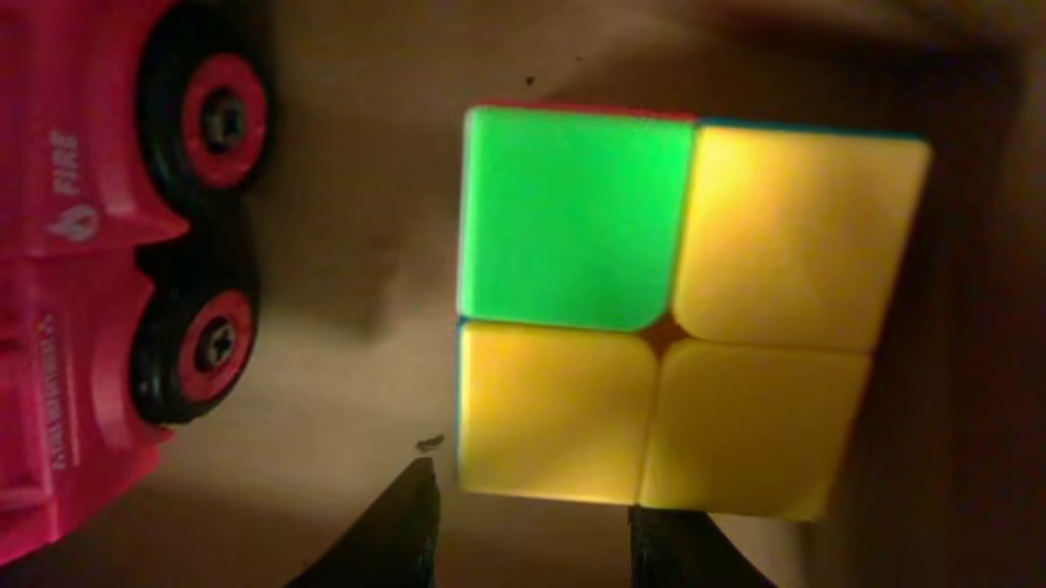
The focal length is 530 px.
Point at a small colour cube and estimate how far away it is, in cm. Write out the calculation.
Location: (558, 383)
Edge pixels: (459, 406), (648, 421)
Apparent span = sqrt((648 - 459)^2 + (421 - 406)^2) = 190 px
Physical span: about 2.6 cm
Depth = focal length * physical span / apparent span = 530 * 2.6 / 190 = 7.3 cm
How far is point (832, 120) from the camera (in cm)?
10.2
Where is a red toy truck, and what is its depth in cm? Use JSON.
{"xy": [136, 103], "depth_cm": 7.8}
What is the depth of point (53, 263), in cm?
7.5
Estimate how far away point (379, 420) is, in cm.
12.8
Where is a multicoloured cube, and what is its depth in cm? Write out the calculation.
Location: (683, 242)
Edge pixels: (460, 293), (880, 329)
Apparent span = sqrt((880 - 460)^2 + (329 - 293)^2) = 422 px
Physical span: about 5.3 cm
Depth = focal length * physical span / apparent span = 530 * 5.3 / 422 = 6.7 cm
